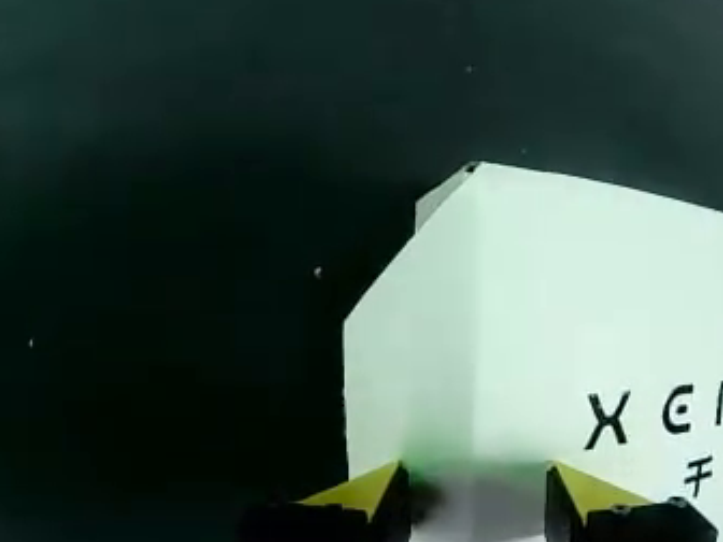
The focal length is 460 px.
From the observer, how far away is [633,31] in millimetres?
151

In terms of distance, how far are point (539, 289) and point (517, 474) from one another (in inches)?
1.78

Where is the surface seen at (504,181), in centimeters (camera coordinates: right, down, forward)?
(3.3, -2.2, 10.3)

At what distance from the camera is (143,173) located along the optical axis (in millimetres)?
128

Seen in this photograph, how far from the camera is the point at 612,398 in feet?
0.331

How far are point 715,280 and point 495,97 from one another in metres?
0.095

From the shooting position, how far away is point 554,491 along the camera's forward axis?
0.288 feet

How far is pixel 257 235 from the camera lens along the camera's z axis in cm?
13.1

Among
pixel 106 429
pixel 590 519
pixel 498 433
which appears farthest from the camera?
pixel 106 429

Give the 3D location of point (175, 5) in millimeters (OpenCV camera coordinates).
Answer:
(-71, -91, 131)

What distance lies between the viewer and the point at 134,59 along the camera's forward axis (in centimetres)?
12.9

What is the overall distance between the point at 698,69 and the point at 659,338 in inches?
5.76

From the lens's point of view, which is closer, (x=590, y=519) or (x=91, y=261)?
(x=590, y=519)

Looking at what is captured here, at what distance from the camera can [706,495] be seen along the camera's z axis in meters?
0.102

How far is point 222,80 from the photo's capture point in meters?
0.132

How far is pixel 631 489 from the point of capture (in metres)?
0.100

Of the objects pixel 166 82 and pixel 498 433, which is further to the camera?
pixel 166 82

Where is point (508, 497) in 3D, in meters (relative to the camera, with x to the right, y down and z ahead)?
(0.033, 0.055, 0.095)

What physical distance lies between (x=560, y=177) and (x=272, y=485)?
0.397 feet

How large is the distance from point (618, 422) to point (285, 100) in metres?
0.136

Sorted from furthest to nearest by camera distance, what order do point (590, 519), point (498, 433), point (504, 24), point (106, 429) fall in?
point (504, 24)
point (106, 429)
point (498, 433)
point (590, 519)

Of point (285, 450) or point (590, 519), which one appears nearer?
point (590, 519)

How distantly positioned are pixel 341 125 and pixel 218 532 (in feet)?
0.436
